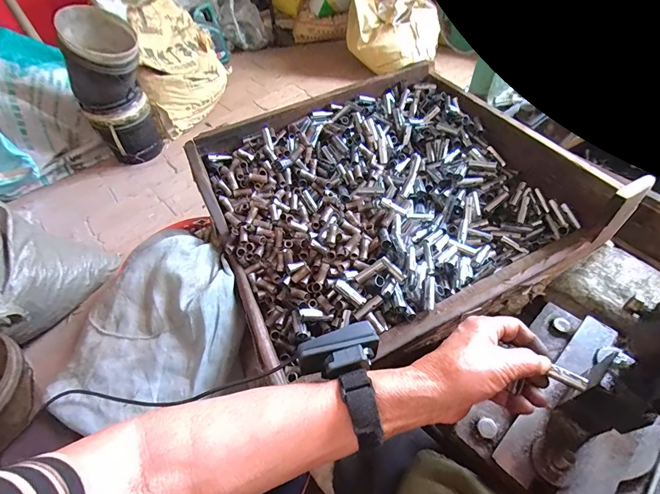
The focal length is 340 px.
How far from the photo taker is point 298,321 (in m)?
0.380

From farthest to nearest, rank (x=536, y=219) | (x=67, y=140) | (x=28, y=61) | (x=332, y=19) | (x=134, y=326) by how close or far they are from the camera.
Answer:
(x=332, y=19)
(x=67, y=140)
(x=28, y=61)
(x=536, y=219)
(x=134, y=326)

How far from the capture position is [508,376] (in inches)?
10.57

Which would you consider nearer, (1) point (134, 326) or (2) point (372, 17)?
(1) point (134, 326)

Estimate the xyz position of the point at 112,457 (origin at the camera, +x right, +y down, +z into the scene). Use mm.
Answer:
(-139, 135, 218)

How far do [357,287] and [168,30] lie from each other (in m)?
1.706

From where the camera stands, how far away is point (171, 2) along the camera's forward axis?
5.048 feet

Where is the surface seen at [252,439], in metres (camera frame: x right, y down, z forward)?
(-0.054, 0.134, 0.238)

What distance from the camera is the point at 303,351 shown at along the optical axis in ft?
0.925

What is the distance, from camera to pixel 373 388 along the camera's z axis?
0.261 meters

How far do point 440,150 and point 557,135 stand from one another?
288 millimetres

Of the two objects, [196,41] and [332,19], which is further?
[332,19]

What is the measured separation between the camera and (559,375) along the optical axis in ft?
0.964

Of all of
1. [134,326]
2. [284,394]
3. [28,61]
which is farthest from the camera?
[28,61]

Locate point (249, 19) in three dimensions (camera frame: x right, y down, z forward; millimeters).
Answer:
(-504, -1438, 2124)

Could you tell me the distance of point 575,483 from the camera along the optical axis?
0.295 metres

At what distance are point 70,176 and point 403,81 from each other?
1.395 meters

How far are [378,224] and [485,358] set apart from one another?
214mm

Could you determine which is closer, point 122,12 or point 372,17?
point 122,12

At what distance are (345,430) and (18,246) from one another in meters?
0.896

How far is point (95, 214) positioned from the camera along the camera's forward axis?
47.00 inches

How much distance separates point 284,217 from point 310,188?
2.68 inches

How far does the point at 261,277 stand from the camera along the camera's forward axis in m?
0.422
